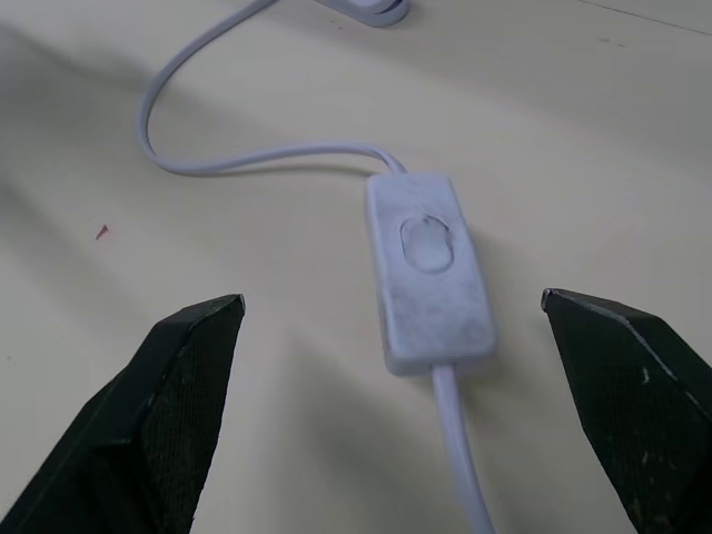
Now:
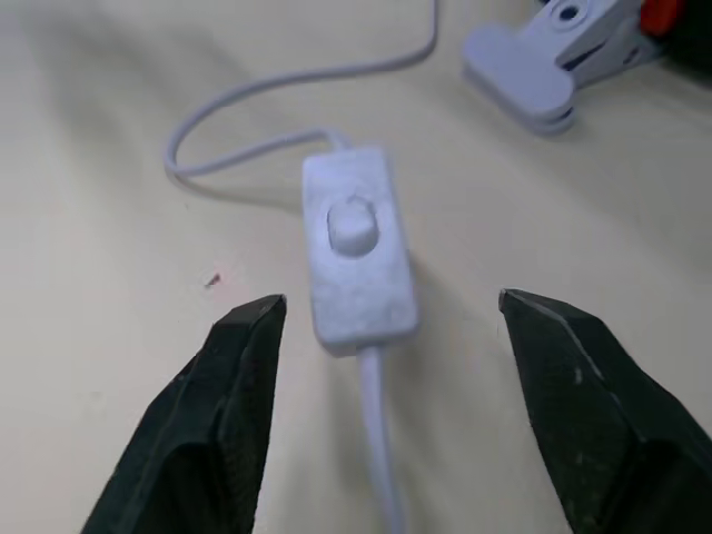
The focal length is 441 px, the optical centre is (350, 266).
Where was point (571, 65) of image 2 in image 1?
out of view
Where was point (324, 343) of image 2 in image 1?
moved
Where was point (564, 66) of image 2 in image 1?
out of view
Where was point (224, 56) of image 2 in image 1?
[70, 33]
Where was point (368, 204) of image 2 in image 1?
moved
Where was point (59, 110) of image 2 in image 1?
out of view
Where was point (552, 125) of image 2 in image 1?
[395, 18]
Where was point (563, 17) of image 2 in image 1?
out of view
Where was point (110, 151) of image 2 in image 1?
out of view
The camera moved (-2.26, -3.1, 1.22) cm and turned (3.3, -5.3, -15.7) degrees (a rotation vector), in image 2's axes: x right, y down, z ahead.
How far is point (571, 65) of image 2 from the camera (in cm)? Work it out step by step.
In image 1: out of view, so can't triangulate
Depth by eye ≈ 21.5 cm
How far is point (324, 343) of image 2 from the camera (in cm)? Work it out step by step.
In image 1: it moved, so can't triangulate
Depth by eye ≈ 10.2 cm
